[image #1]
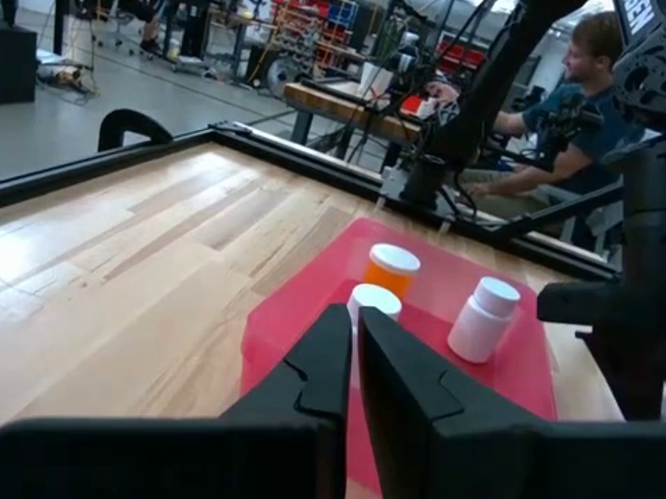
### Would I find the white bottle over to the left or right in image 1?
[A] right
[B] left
A

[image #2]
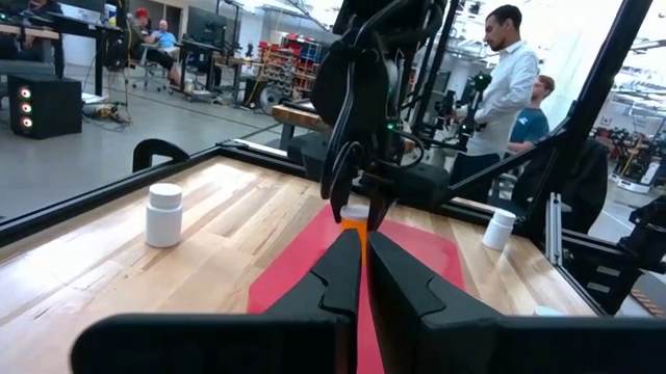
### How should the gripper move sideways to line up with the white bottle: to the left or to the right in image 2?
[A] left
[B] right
A

